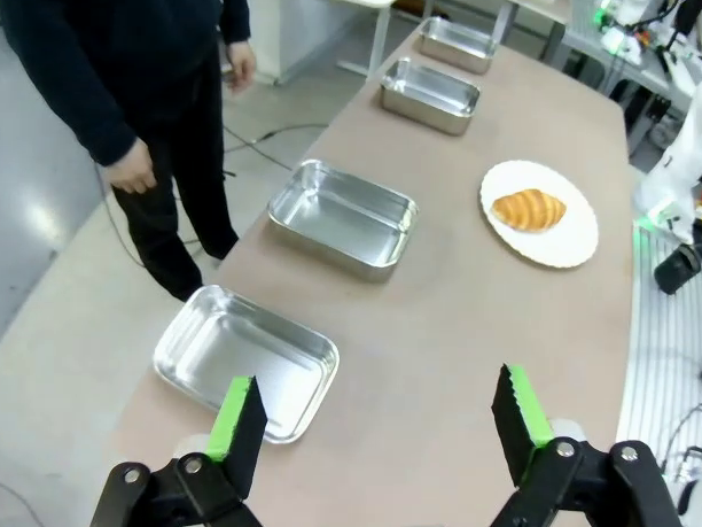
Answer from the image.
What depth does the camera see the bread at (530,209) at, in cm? about 60.4 centimetres
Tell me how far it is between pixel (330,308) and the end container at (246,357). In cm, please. about 12.4 centimetres
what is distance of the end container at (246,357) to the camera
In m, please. about 0.479 metres
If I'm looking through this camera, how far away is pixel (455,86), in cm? about 77.0 centimetres
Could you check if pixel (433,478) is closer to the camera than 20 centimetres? no
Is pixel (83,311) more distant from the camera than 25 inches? yes
